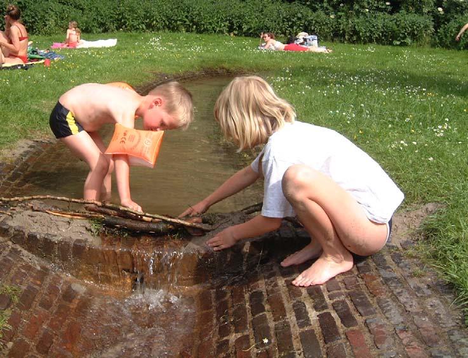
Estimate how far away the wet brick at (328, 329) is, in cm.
302.5
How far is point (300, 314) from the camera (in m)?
3.199
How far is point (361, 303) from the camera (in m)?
3.195
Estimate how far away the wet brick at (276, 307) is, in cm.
334.8
